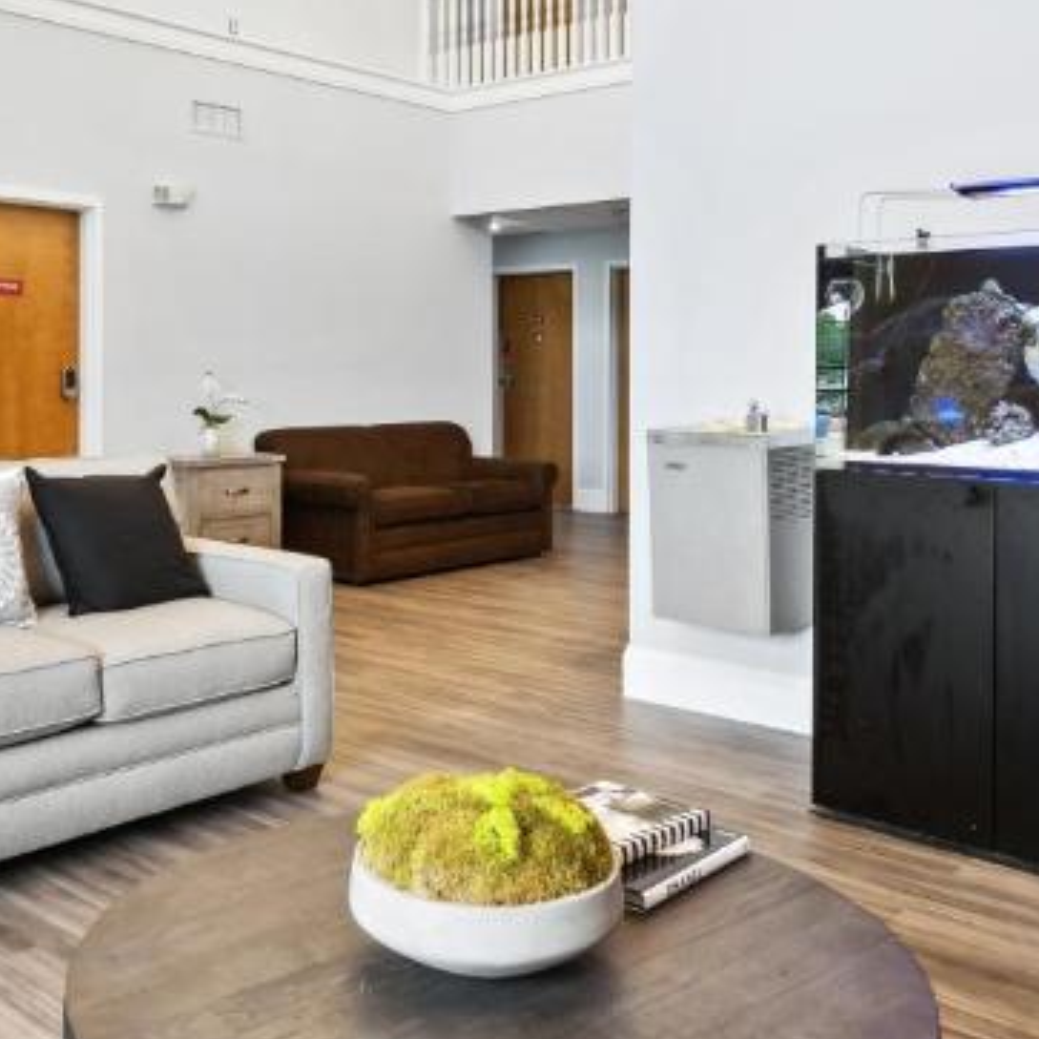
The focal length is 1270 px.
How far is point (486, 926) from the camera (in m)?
1.391
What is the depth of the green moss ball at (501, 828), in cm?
143.5
